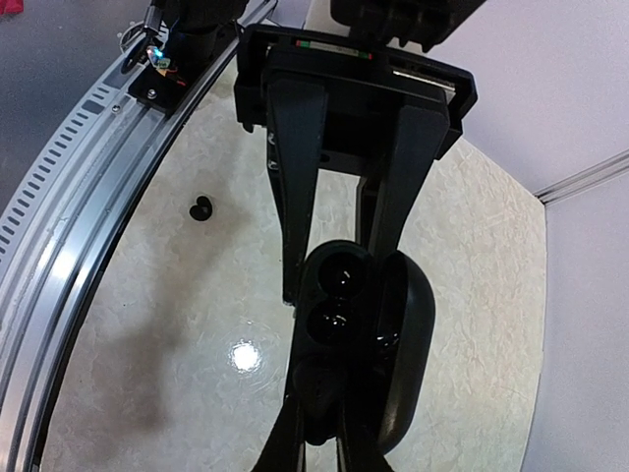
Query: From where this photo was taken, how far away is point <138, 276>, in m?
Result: 0.299
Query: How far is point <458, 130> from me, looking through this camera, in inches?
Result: 5.3
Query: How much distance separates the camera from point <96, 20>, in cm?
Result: 34.4
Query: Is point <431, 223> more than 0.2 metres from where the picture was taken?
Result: Yes.
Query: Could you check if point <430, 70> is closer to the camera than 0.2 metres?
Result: Yes.
